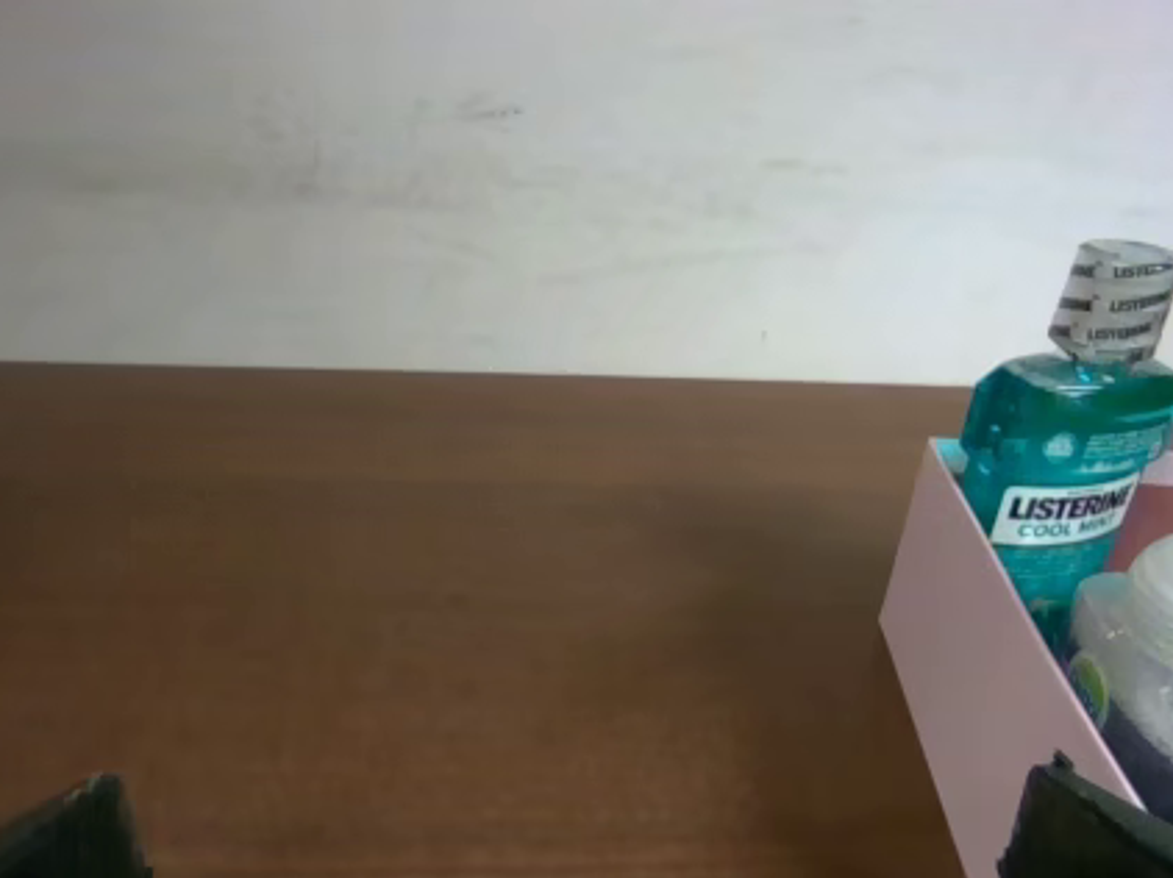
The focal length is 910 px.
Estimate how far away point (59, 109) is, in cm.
53.8
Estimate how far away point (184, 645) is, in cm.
37.8
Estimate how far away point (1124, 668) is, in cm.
23.3
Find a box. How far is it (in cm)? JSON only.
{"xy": [999, 712], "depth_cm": 27.9}
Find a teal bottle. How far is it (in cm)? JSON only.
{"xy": [1077, 412], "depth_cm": 30.1}
